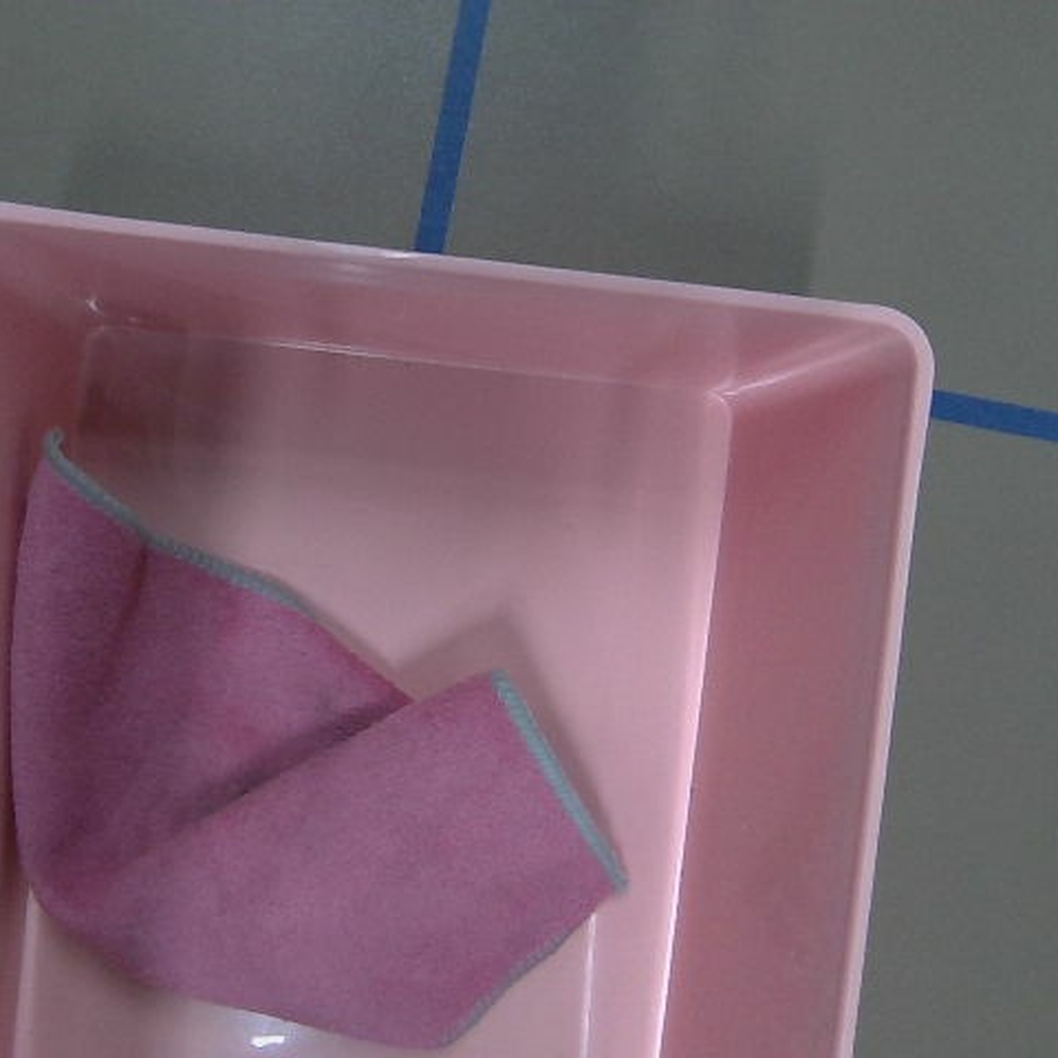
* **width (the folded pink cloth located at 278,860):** 12.1 centimetres
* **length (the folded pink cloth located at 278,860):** 19.8 centimetres
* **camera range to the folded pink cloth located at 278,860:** 31.8 centimetres
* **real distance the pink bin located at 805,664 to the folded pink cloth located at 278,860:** 16.9 centimetres
